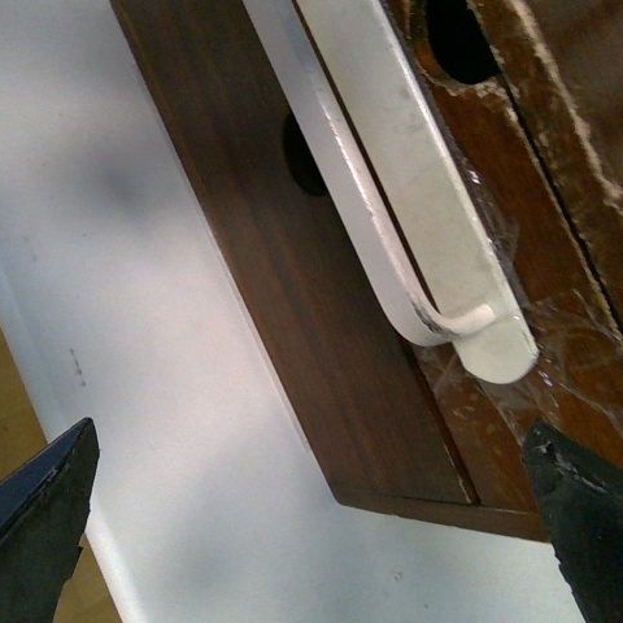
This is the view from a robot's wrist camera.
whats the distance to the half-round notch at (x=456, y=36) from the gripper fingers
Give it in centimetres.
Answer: approx. 13.9 centimetres
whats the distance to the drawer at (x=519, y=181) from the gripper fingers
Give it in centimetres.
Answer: approx. 10.6 centimetres
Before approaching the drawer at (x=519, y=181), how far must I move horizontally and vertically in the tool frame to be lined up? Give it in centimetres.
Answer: 6.8 centimetres to the right, 2.9 centimetres up
